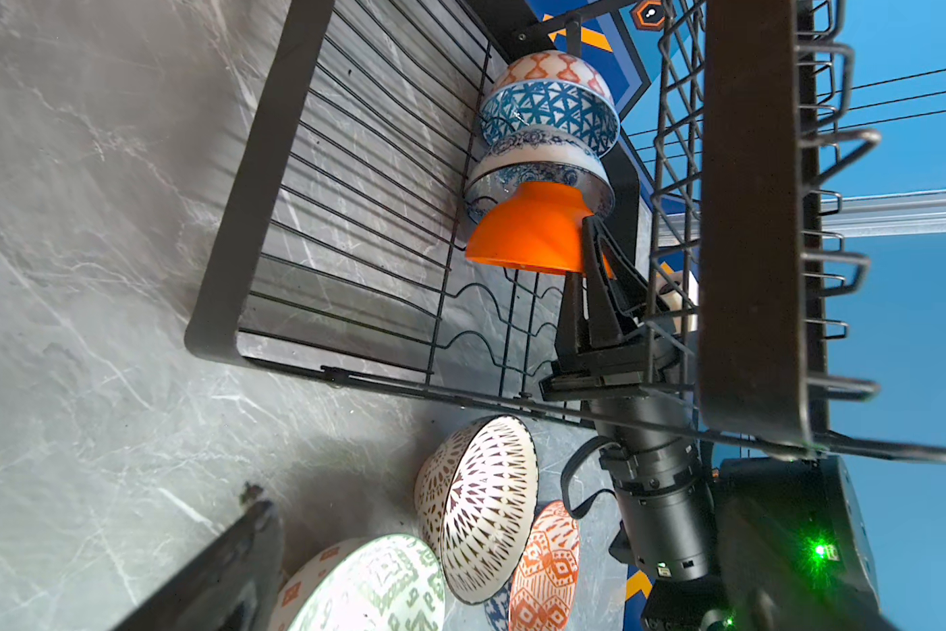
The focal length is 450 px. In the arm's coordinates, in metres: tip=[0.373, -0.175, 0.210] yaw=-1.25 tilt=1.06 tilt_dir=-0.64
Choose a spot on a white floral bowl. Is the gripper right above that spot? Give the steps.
White floral bowl: pixel (539, 172)
Spot straight below the gripper: (138, 408)
Offset right in the picture ≈ 0.195 m
Offset up in the picture ≈ 0.127 m
Picture right, in the arm's axes = (cos(yaw), sin(yaw)) = (cos(-1.25), sin(-1.25)) = (0.315, -0.949)
Picture up, in the arm's axes = (-sin(yaw), cos(yaw)) = (0.949, 0.315)
Move = offset right · picture right + offset up · picture up = 0.195 · (0.315, -0.949) + 0.127 · (0.949, 0.315) = (0.182, -0.145) m
New position = tip + move = (0.373, -0.175) + (0.182, -0.145) = (0.555, -0.320) m
Distance to move = √(0.182² + (-0.145)²) = 0.233 m
Lined up (within 0.02 m)? 0.233 ≥ 0.02, so no
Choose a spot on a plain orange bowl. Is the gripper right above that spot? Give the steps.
Plain orange bowl: pixel (524, 235)
Spot straight below the gripper: (138, 408)
Offset right in the picture ≈ 0.167 m
Offset up in the picture ≈ 0.081 m
Picture right, in the arm's axes = (cos(yaw), sin(yaw)) = (cos(-1.25), sin(-1.25)) = (0.315, -0.949)
Picture up, in the arm's axes = (-sin(yaw), cos(yaw)) = (0.949, 0.315)
Move = offset right · picture right + offset up · picture up = 0.167 · (0.315, -0.949) + 0.081 · (0.949, 0.315) = (0.129, -0.133) m
New position = tip + move = (0.373, -0.175) + (0.129, -0.133) = (0.502, -0.308) m
Distance to move = √(0.129² + (-0.133)²) = 0.185 m
Lined up (within 0.02 m)? 0.185 ≥ 0.02, so no
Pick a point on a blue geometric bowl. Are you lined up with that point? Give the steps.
Blue geometric bowl: pixel (546, 115)
Spot straight below the gripper: (138, 408)
Offset right in the picture ≈ 0.212 m
Offset up in the picture ≈ 0.171 m
Picture right, in the arm's axes = (cos(yaw), sin(yaw)) = (cos(-1.25), sin(-1.25)) = (0.315, -0.949)
Picture up, in the arm's axes = (-sin(yaw), cos(yaw)) = (0.949, 0.315)
Move = offset right · picture right + offset up · picture up = 0.212 · (0.315, -0.949) + 0.171 · (0.949, 0.315) = (0.229, -0.147) m
New position = tip + move = (0.373, -0.175) + (0.229, -0.147) = (0.602, -0.322) m
Distance to move = √(0.229² + (-0.147)²) = 0.272 m
Lined up (within 0.02 m)? 0.272 ≥ 0.02, so no
